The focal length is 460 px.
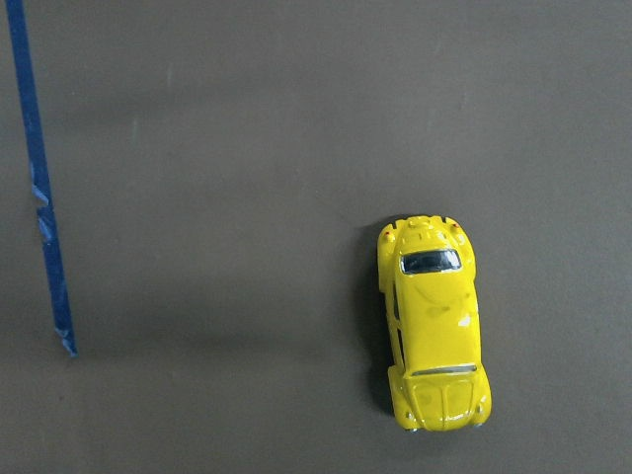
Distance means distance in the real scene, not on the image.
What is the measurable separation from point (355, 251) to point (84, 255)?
0.495ft

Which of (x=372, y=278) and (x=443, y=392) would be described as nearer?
(x=443, y=392)

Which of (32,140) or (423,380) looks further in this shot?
(32,140)

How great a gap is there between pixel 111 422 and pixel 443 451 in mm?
185

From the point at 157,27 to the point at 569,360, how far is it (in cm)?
28.2

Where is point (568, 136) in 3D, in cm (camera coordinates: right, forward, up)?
(12.9, 23.4, 5.1)

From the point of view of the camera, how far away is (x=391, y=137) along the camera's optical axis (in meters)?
0.240

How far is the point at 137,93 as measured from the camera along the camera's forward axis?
0.250 meters

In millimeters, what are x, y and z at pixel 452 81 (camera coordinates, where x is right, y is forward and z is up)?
(70, 237, 80)

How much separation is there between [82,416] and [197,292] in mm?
98

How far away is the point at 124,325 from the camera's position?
0.834 feet

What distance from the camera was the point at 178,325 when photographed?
0.827 ft

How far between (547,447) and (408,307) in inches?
4.67

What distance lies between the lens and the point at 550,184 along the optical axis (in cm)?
23.5

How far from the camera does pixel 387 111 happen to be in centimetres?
24.0

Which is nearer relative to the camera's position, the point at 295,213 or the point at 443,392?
the point at 443,392

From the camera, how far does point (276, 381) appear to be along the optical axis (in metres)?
0.249

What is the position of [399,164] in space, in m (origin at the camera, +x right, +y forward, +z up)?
(0.043, 0.241, 0.038)

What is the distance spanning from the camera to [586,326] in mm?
237

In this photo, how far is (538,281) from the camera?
9.36 inches
